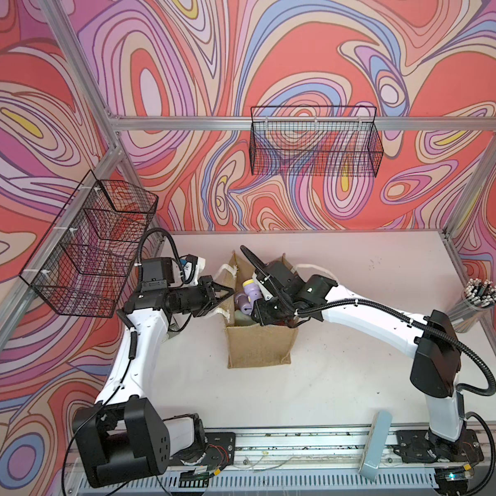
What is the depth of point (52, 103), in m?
0.715
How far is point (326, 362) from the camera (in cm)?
89.5
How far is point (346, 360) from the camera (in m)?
0.897
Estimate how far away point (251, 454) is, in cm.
74.8
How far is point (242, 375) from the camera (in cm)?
87.6
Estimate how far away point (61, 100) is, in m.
0.743
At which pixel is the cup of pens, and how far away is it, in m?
(478, 297), 0.823 m
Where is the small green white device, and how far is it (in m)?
(171, 334), 0.928 m
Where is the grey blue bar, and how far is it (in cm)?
(382, 418), 77.3 cm
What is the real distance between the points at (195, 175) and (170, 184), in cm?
10.4
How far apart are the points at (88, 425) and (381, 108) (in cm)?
99.7
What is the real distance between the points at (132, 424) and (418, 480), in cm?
67.1
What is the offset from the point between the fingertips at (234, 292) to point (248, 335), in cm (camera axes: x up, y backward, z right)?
-9.5, 6.1, 4.4
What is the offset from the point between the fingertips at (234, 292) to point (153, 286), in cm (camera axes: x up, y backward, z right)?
2.8, 15.7, -13.7
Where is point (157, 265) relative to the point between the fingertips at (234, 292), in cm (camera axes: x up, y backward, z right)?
7.2, 15.3, -13.2
